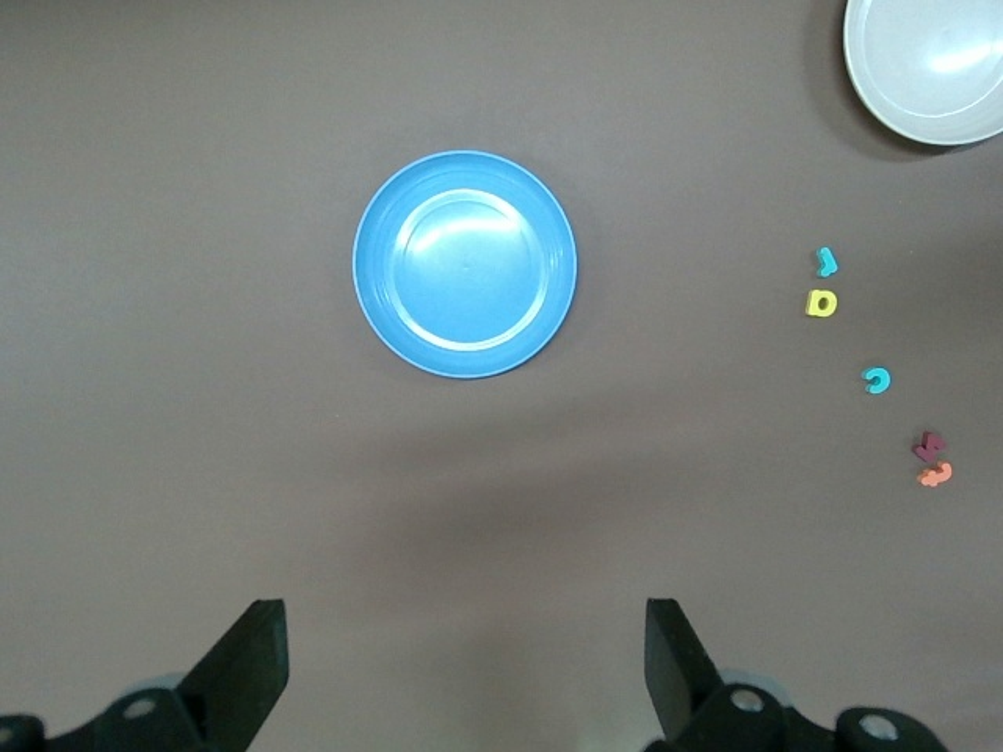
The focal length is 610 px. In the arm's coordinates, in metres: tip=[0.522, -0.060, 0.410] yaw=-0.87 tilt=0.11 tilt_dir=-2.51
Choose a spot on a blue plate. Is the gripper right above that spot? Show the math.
Blue plate: at (464, 262)
Where the gripper would land: (498, 366)
Error right in the picture ≈ -0.029 m
Error up in the picture ≈ 0.093 m
Picture right, in the arm's axes = (cos(yaw), sin(yaw)) = (cos(-0.87), sin(-0.87)) = (0.645, -0.764)
Picture up, in the arm's axes = (-sin(yaw), cos(yaw)) = (0.764, 0.645)
Move = error right · picture right + error up · picture up = -0.029 · (0.645, -0.764) + 0.093 · (0.764, 0.645) = (0.052, 0.082) m
New position = tip + move = (0.522, -0.060) + (0.052, 0.082) = (0.574, 0.022) m
Length of the move = √(0.052² + 0.082²) = 0.097 m
Lined up (within 0.02 m)? 0.097 ≥ 0.02, so no
